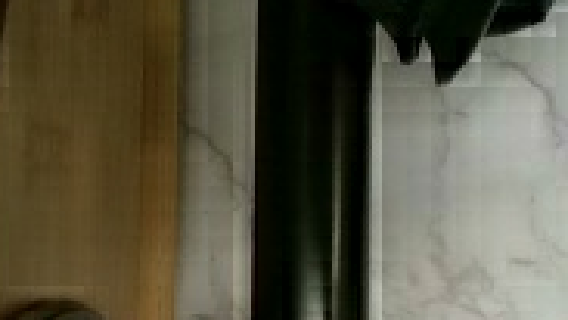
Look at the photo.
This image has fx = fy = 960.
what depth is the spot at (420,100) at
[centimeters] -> Roughly 26 centimeters from the viewpoint.
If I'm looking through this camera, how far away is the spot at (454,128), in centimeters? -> Roughly 25 centimeters.
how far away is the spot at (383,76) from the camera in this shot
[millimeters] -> Its depth is about 258 millimeters.
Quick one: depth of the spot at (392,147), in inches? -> 10 inches, roughly.
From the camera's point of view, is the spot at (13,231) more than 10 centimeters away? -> yep
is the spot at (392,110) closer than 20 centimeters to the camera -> nope
